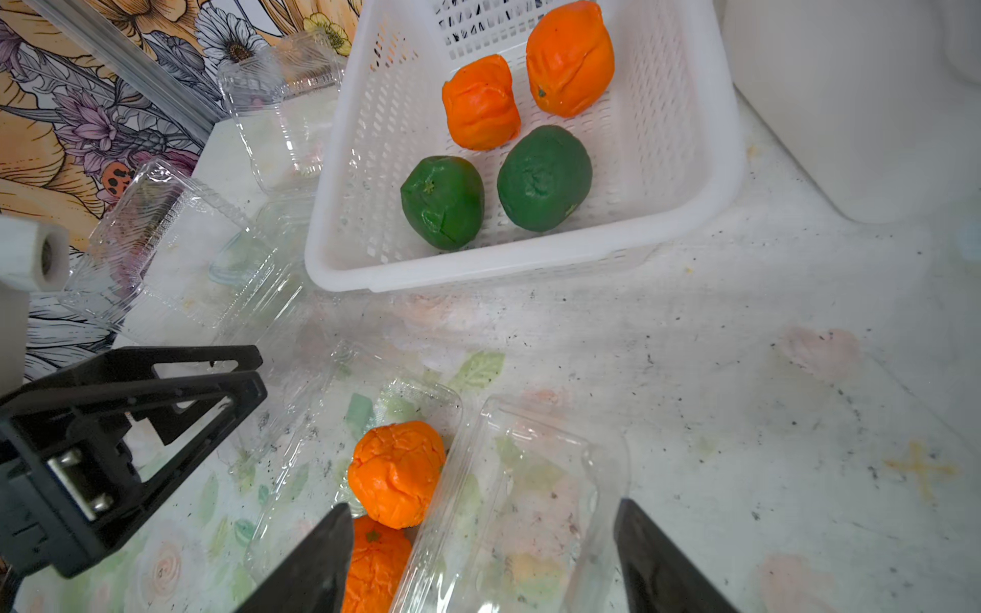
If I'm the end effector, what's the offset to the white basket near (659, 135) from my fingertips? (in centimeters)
right by 12.0; up by 8.8; forward by 20.3
